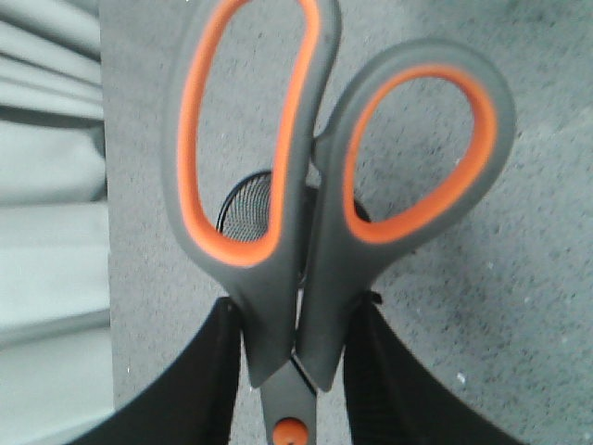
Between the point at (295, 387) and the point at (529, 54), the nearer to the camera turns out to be the point at (295, 387).
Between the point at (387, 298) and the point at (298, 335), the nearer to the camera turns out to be the point at (298, 335).
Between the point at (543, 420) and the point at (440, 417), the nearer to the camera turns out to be the point at (440, 417).
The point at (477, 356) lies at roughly 32.3 cm from the camera.
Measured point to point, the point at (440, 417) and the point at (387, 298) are 30.1 cm apart.
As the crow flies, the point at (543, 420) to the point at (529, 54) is 24.8 cm.
